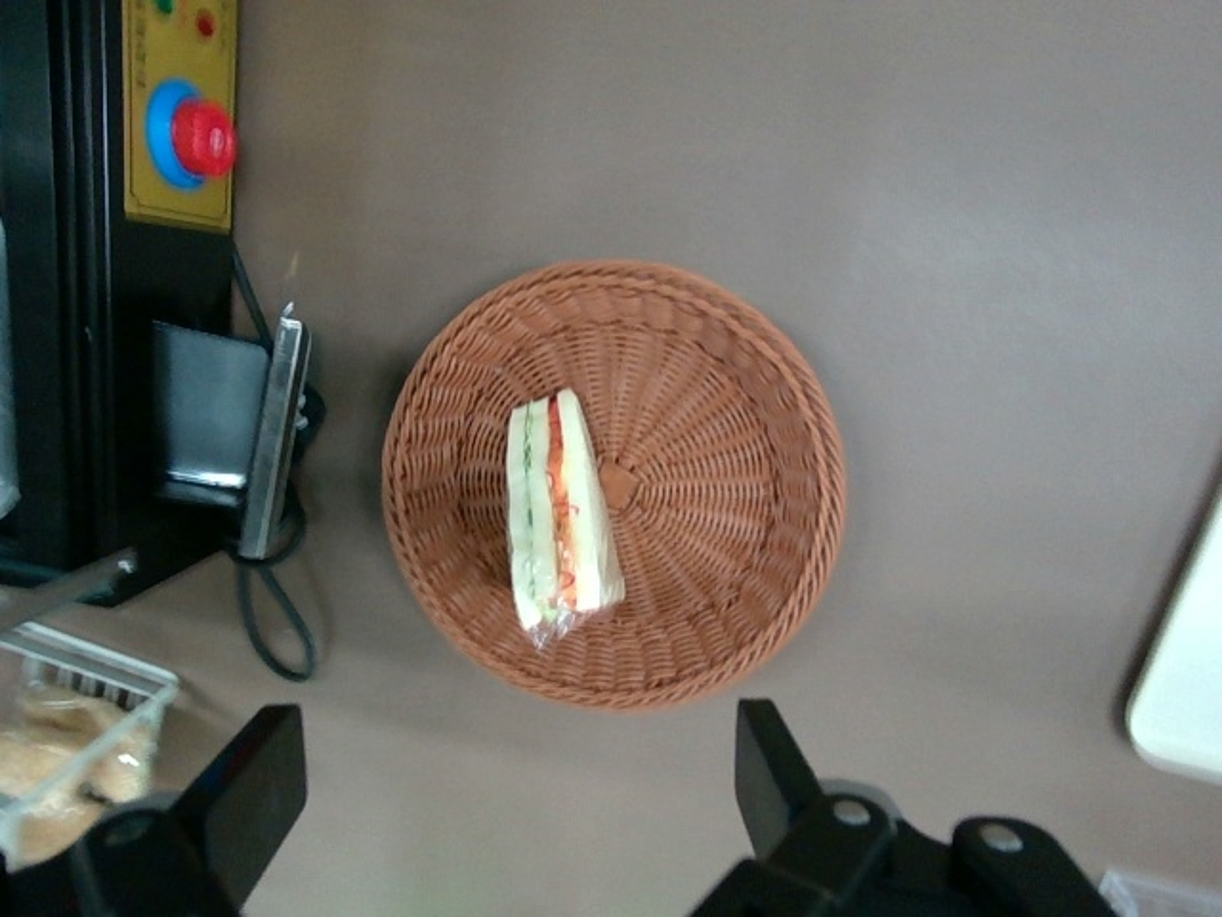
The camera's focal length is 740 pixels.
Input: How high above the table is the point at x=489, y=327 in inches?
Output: around 1.9 inches
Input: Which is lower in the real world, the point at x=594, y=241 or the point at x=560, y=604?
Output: the point at x=594, y=241
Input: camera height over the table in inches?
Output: around 19.8 inches
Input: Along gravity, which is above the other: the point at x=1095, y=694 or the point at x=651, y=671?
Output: the point at x=651, y=671
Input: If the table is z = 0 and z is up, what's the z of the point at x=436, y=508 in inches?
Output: around 1.2 inches
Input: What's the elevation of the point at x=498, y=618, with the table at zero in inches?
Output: around 1.2 inches
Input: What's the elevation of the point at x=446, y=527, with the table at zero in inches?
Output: around 0.9 inches
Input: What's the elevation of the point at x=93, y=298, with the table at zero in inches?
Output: around 5.0 inches
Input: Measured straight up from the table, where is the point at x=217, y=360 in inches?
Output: around 2.3 inches
